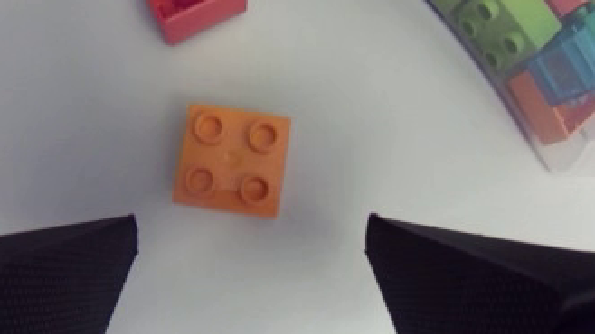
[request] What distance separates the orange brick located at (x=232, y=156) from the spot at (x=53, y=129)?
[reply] 72 mm
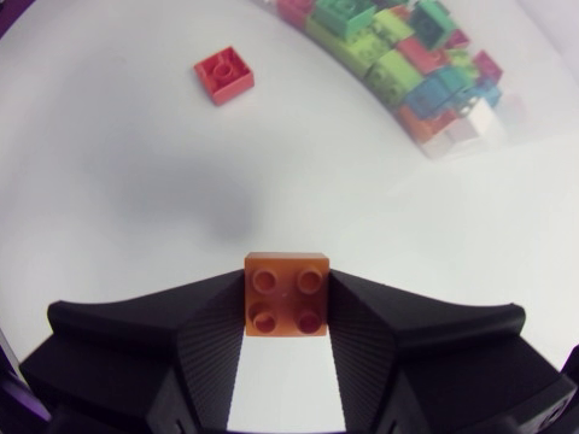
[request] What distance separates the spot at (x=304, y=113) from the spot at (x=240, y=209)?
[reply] 82 mm
